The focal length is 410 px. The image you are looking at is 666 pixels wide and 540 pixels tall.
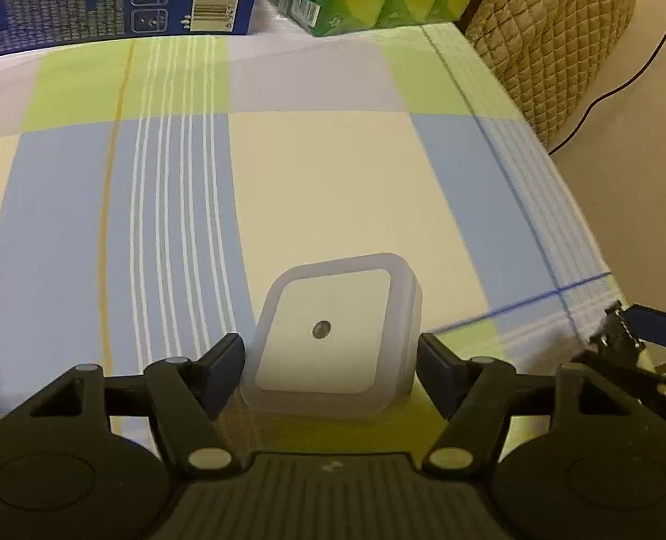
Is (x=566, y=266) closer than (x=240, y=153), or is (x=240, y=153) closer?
(x=240, y=153)

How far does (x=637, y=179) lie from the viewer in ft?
2.13

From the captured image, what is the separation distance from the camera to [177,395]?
0.270 ft

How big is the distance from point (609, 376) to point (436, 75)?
31.3 centimetres

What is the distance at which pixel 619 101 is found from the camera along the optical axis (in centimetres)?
63.7

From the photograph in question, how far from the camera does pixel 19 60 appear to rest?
0.718ft

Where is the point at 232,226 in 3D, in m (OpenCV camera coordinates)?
(-0.056, -0.024, 0.222)

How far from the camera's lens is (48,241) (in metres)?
0.18

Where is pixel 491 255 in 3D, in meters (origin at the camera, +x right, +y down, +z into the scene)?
(0.110, -0.009, 0.272)

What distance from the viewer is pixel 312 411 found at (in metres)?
0.12

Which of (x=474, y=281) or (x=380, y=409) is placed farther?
(x=474, y=281)

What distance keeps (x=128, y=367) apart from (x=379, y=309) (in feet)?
0.40

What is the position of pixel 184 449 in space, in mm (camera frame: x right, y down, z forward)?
(-25, 32, 63)

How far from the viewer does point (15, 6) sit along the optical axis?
18.5 cm

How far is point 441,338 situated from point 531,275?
0.325 feet

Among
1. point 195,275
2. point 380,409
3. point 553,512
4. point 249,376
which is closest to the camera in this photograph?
point 553,512

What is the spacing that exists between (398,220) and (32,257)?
0.719 feet

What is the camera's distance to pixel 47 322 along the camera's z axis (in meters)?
0.17

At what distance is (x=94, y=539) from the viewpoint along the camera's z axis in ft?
0.13

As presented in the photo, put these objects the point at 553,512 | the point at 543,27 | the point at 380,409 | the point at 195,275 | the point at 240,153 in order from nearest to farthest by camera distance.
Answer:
the point at 553,512, the point at 380,409, the point at 195,275, the point at 240,153, the point at 543,27

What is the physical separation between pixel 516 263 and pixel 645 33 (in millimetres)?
705

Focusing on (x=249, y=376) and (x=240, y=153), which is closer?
(x=249, y=376)

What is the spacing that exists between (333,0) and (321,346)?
301mm
